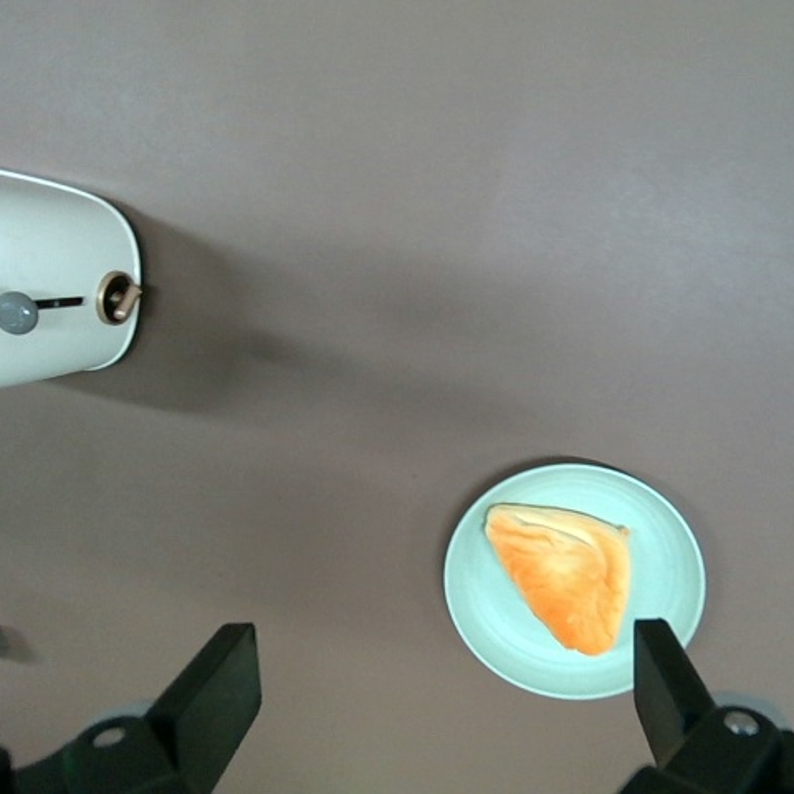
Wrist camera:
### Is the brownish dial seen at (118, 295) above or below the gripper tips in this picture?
Above

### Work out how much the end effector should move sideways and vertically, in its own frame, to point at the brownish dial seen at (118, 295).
Left 0.262 m, then up 0.088 m

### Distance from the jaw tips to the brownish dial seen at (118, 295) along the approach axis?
Roughly 0.315 m

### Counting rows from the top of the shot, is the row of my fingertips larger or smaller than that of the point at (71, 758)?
Smaller

